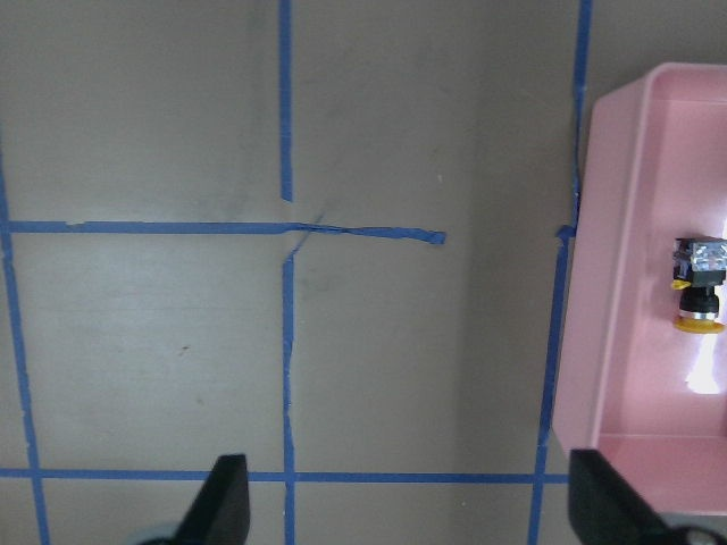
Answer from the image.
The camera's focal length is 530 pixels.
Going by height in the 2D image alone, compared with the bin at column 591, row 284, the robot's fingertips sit lower.
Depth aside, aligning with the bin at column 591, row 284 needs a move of 16.1 centimetres to the right and 2.4 centimetres up.
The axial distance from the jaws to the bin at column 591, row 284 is 25.6 centimetres.
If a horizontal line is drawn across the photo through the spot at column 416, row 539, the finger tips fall above it.
